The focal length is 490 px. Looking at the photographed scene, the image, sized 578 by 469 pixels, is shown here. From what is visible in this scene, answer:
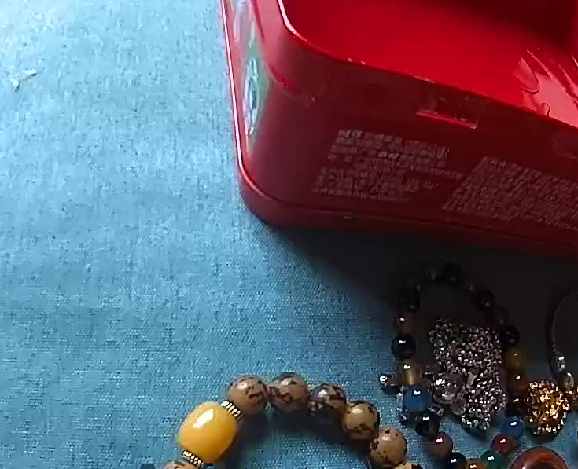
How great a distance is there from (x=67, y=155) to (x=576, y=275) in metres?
0.207

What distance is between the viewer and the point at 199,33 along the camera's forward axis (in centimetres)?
19.8

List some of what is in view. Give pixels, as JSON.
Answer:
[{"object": "brown beaded bracelet", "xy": [339, 416]}]

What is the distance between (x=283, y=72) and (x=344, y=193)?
4.5 cm

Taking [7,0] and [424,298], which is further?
[7,0]

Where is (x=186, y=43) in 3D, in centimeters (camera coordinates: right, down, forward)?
(-3.9, -8.3, 19.3)

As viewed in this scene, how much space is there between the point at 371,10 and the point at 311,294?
0.174 metres

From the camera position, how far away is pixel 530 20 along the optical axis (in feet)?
0.991

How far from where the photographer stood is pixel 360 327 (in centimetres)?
14.6

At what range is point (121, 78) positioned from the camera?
0.175 meters

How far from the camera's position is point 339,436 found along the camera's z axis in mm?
127

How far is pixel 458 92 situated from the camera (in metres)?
0.107

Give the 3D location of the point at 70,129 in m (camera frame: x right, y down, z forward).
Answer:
(-0.075, -0.041, 0.158)

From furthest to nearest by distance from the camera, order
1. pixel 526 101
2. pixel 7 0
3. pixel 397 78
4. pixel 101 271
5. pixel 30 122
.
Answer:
pixel 526 101
pixel 7 0
pixel 30 122
pixel 101 271
pixel 397 78

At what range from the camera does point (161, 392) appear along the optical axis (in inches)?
4.77

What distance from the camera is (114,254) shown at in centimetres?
13.8

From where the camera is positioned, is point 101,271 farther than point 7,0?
No
